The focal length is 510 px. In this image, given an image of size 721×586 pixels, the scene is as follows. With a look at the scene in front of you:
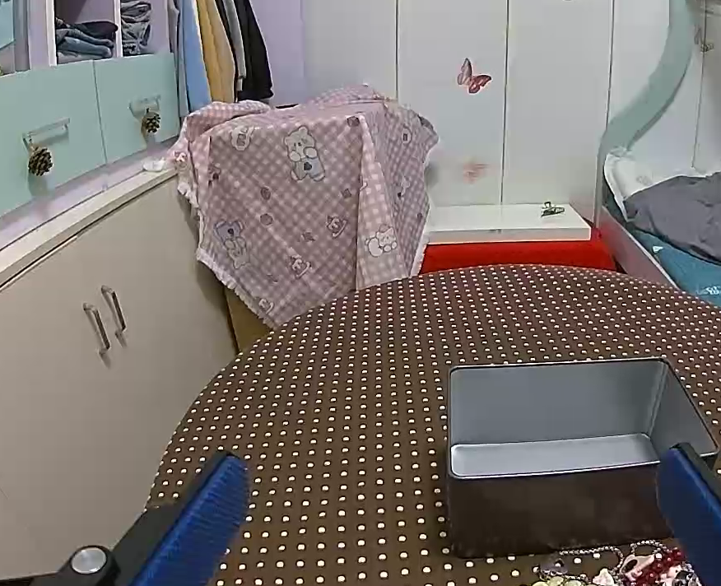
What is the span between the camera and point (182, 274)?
116.7 cm

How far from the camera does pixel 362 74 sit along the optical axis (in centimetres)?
171.6

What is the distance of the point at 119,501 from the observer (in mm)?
850

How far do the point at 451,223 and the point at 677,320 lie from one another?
1307mm

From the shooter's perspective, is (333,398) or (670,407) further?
(333,398)

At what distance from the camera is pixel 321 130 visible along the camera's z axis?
1.13 metres

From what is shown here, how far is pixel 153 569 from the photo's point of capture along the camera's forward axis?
0.07m

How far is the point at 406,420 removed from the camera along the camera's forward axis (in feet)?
1.19

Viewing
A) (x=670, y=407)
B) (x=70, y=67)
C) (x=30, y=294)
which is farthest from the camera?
(x=70, y=67)

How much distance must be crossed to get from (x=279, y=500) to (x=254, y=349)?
0.633 feet

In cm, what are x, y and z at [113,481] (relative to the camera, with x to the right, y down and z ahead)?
(-48.7, 34.5, 84.3)

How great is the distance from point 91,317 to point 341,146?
652mm

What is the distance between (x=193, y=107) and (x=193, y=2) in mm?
304

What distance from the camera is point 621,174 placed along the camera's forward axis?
1.60m

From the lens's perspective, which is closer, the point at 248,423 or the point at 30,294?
the point at 248,423

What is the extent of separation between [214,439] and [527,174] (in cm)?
169.6

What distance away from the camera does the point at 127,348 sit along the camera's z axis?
93.9 centimetres

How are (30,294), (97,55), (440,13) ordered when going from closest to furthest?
(30,294) → (97,55) → (440,13)

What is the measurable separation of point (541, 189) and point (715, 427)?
1.65 m

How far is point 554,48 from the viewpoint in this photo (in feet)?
5.16

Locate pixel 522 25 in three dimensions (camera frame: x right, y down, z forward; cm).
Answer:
(53.3, -95.6, 155.9)

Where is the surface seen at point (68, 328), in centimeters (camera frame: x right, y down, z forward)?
(-50.7, 5.5, 77.0)
